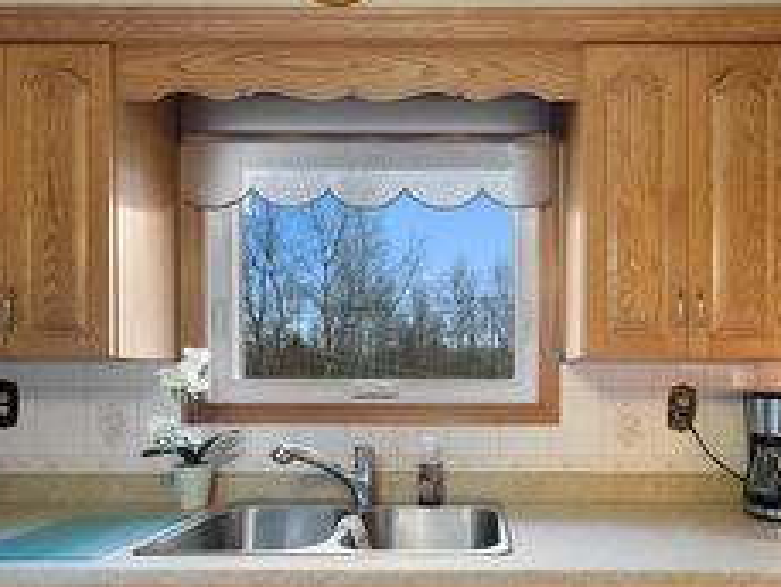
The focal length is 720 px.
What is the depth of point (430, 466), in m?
1.947
